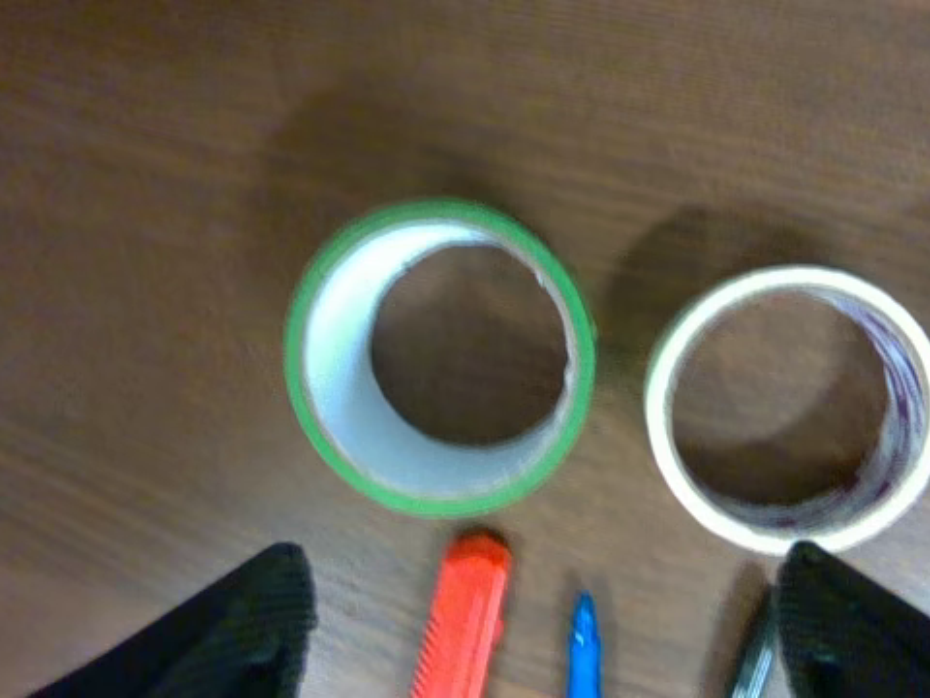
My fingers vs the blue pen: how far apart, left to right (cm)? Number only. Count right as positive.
1.3
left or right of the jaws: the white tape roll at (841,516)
right
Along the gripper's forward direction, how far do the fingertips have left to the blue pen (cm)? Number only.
9.0
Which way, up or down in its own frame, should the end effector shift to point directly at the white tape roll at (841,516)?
down
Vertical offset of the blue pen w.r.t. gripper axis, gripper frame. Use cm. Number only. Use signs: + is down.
12.5
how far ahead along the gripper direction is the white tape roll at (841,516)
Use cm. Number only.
8.9
